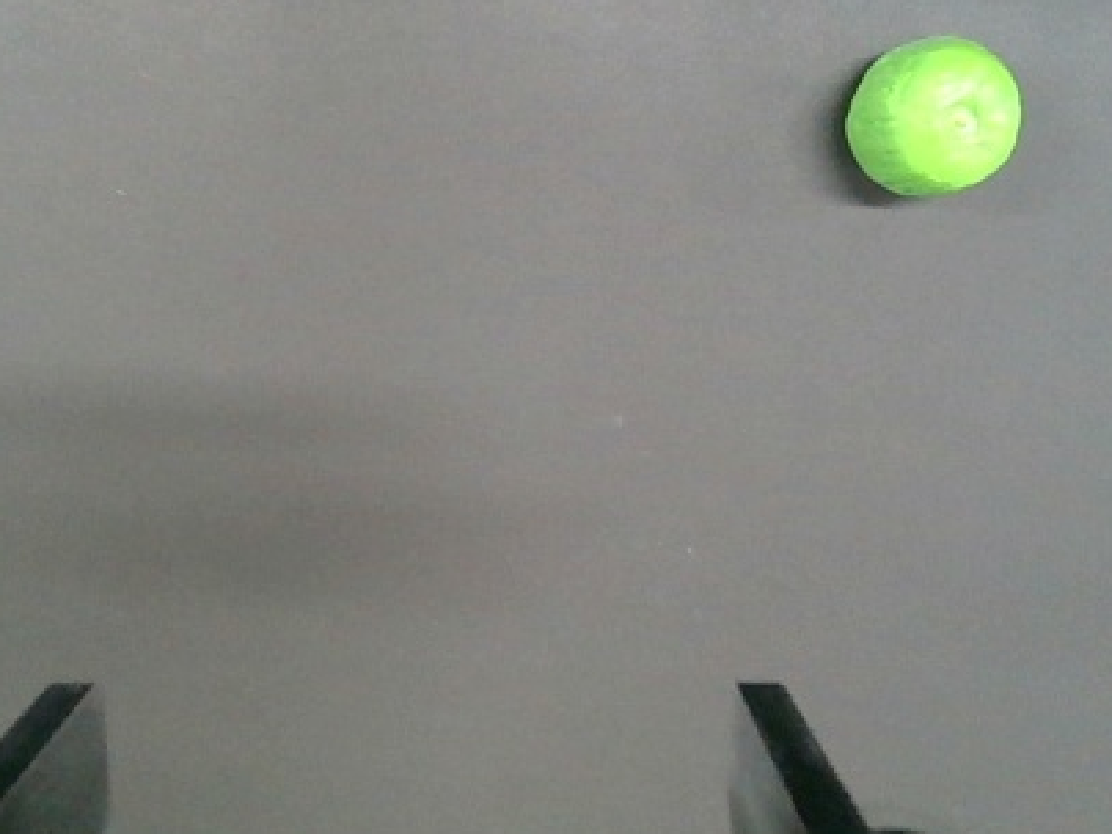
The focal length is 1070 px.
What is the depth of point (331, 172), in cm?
55.8
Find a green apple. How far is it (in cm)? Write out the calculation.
Position in the image: (934, 119)
Endpoints: (933, 37), (933, 196)
Size in pixels = 196 − 37 = 159 px
Actual size ≈ 7.2 cm
Distance from the camera = focal length × actual size / size in pixels = 1070 × 7.2 / 159 = 48.5 cm
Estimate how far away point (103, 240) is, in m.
0.57
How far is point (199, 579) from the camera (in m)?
0.61
